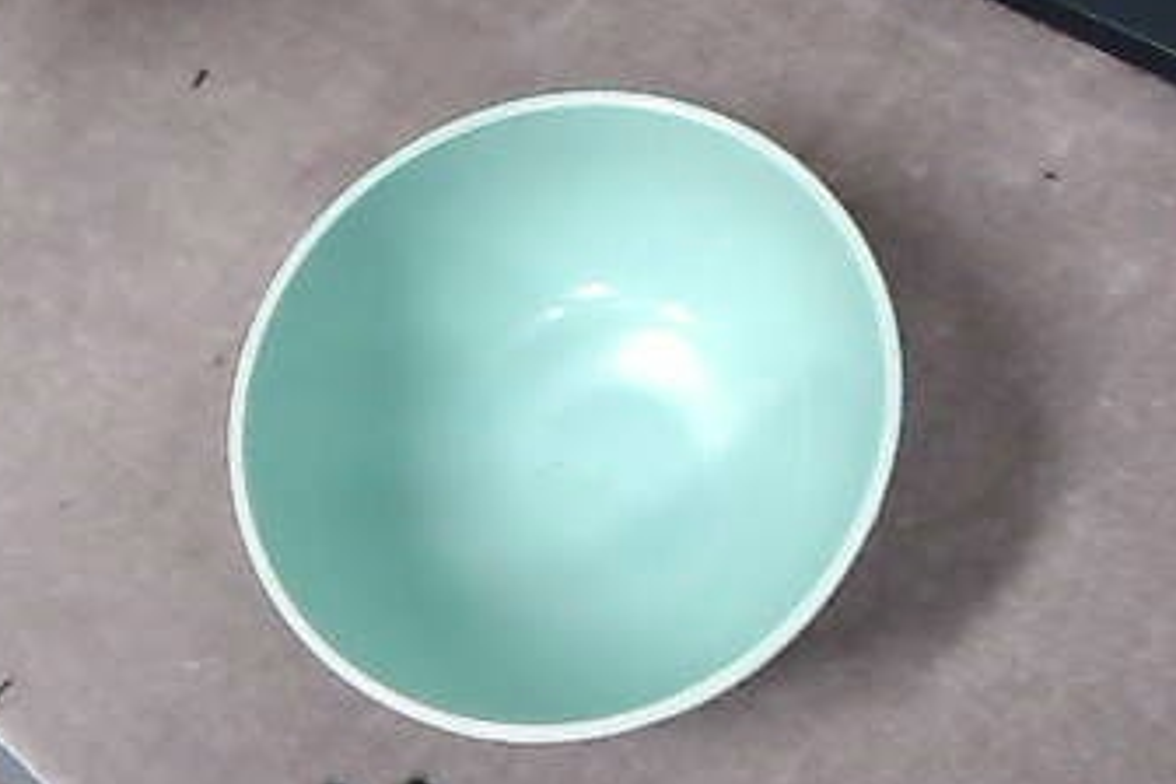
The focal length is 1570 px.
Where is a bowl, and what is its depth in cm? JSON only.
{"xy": [568, 414], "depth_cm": 33.0}
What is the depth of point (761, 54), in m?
0.344
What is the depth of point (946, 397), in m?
0.309
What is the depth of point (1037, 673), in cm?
28.9
